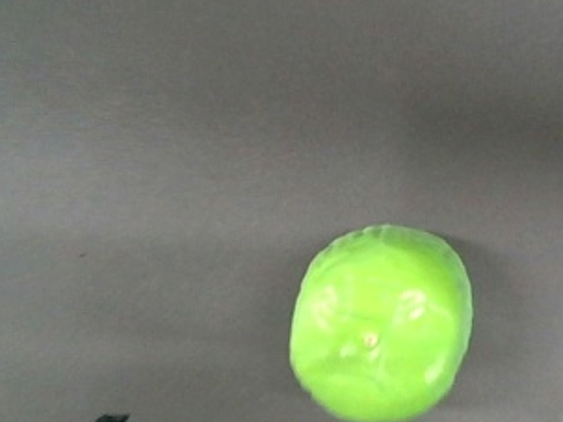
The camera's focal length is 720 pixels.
the depth at the point at (x=114, y=341), in m? Tell me briefly.
0.331 m, roughly.

Where in the image do you see an apple, and how far from the camera (in m)?
(x=381, y=324), 0.237 m

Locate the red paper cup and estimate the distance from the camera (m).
This image doesn't seem to have a red paper cup in it.

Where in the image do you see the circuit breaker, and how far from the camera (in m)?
I can't spot any circuit breaker.

From the camera, how far is the point at (x=489, y=218), in m? Tell me briefly.
0.301 m, roughly.

